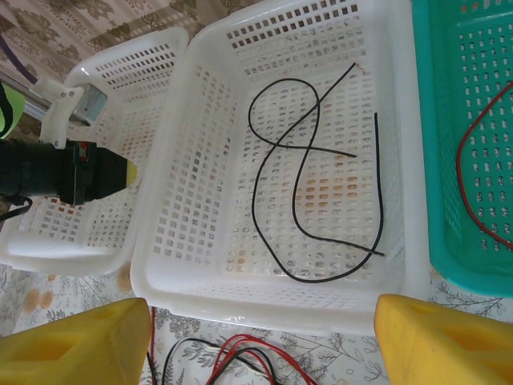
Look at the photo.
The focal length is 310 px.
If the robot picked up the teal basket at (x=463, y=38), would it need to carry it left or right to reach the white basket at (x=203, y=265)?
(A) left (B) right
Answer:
A
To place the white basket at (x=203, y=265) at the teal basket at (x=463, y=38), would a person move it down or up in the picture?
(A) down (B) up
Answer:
B
